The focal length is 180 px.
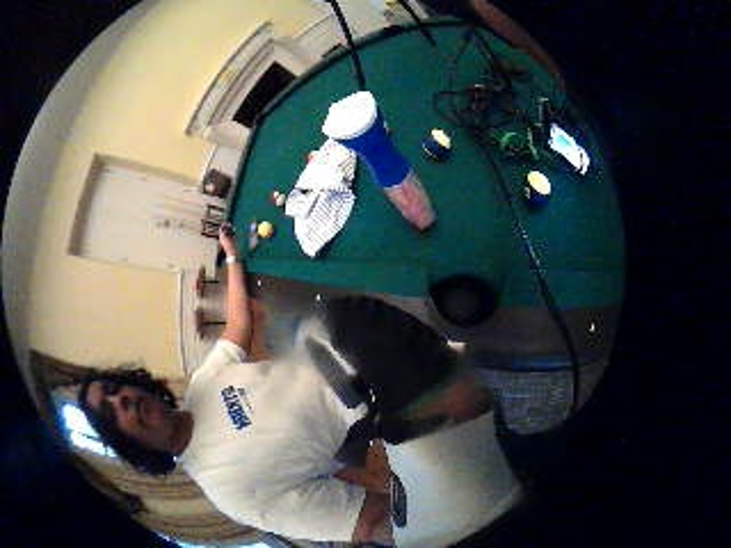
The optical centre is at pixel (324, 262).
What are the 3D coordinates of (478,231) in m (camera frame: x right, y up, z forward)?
(0.268, 0.053, 0.243)

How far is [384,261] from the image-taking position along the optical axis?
359mm

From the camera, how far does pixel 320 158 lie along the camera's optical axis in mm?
457

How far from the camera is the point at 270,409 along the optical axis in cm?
31.2

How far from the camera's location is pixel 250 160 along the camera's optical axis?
3.396ft

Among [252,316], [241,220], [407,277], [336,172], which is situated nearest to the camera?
[407,277]

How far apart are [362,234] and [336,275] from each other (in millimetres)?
114

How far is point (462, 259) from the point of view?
0.852 feet

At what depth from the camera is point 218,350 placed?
0.496 meters

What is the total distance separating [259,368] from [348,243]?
17.34 inches

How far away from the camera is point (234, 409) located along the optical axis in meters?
0.306

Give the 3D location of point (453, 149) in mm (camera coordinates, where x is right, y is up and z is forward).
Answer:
(270, 236, 276)

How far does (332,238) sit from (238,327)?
0.454 meters

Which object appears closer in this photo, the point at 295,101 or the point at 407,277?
the point at 407,277

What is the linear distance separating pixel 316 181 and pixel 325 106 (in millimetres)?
448

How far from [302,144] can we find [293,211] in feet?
1.090

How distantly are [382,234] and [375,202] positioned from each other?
0.268 ft

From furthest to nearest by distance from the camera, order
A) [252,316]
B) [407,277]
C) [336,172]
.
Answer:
1. [252,316]
2. [336,172]
3. [407,277]

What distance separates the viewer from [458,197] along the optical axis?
27.1 cm

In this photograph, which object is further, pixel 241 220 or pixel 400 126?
pixel 241 220

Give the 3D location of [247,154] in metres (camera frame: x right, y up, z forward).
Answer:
(-0.530, 0.750, 1.047)

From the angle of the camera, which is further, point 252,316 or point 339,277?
point 252,316

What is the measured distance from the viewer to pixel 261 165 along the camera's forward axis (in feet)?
2.859
